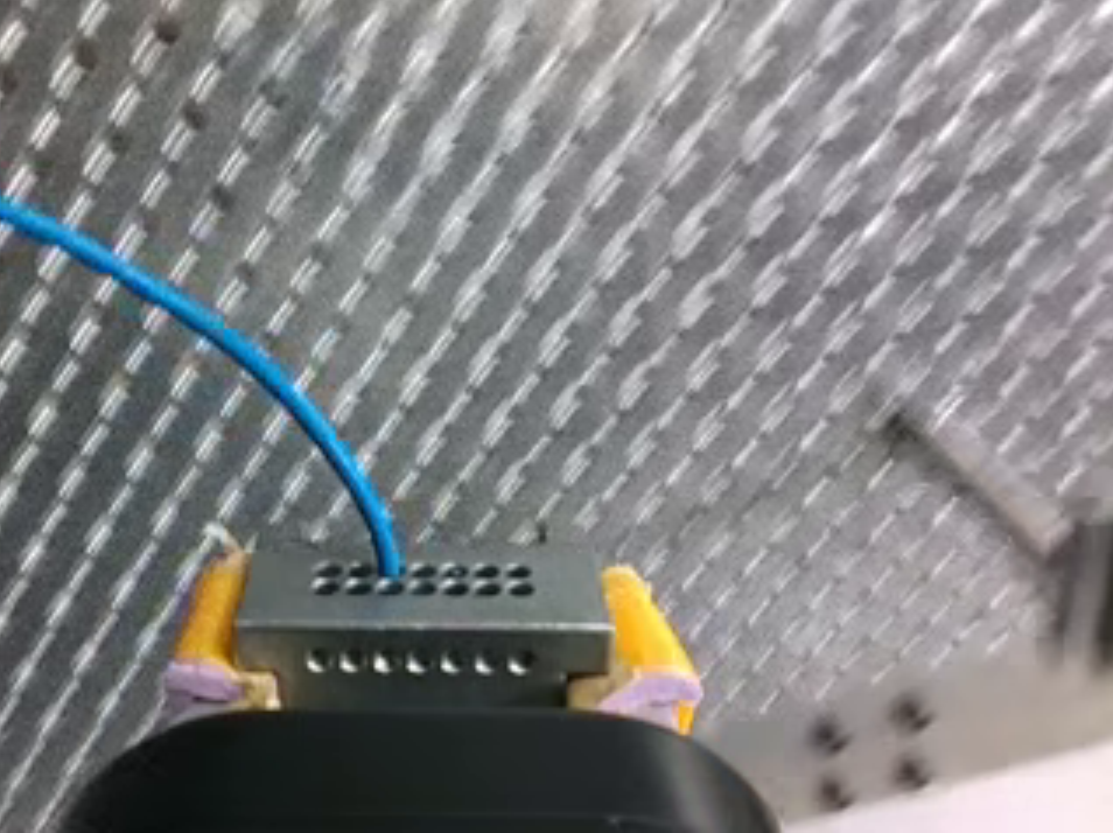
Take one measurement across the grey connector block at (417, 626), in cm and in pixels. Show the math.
Physical size ≈ 4.2 cm
Edges: (225, 626), (610, 626)
Apparent size = 610 − 225 = 385 px
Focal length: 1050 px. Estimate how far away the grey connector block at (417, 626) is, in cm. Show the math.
Depth = focal length × physical size ÷ apparent size = 1050 × 4.2 ÷ 385 = 11.5 cm
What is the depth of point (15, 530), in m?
0.307
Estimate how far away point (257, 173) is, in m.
0.265
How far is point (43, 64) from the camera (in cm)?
24.8
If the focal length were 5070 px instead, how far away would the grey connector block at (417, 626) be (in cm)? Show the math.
Depth = focal length × physical size ÷ apparent size = 5070 × 4.2 ÷ 385 = 55.3 cm
